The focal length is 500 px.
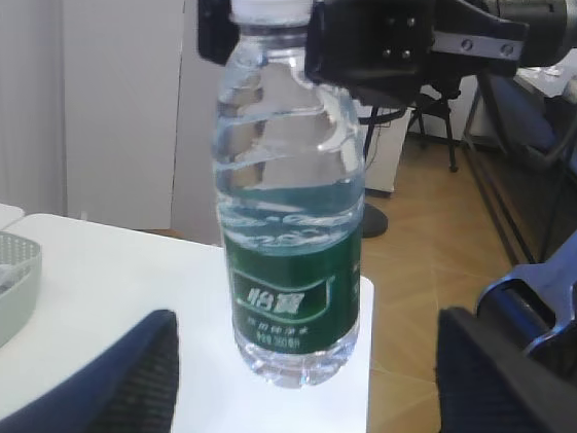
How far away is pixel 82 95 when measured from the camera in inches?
74.48

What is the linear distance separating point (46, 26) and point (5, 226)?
1.143 metres

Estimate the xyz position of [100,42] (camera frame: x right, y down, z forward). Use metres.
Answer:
(-0.665, -0.616, 1.813)

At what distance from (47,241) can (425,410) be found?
1313 mm

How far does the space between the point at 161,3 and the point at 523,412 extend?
76.41 inches

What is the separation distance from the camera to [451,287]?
235.6cm

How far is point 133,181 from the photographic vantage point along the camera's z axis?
209.7 cm

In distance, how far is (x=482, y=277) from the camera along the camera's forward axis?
248.1 cm

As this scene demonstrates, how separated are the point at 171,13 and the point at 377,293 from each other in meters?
1.402

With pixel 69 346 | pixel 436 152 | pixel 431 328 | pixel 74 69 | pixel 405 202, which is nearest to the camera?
pixel 69 346

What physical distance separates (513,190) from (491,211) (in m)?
0.242

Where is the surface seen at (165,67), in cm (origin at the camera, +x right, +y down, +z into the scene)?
(-45.9, -55.5, 189.6)

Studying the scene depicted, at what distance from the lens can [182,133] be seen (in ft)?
6.717

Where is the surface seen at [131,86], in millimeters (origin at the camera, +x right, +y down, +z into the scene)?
(-587, -484, 1907)

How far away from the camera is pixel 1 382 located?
549 mm

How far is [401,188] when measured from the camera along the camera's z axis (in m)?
3.410

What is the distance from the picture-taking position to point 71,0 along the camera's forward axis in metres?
1.735

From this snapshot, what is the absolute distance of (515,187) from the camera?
3286 millimetres

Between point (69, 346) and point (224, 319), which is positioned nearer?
point (69, 346)

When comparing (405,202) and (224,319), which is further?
(405,202)

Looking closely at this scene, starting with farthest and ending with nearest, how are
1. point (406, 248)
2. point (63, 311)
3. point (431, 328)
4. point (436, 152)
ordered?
point (436, 152) > point (406, 248) > point (431, 328) > point (63, 311)

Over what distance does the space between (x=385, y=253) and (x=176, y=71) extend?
134.3cm

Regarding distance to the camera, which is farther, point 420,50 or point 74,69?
point 74,69
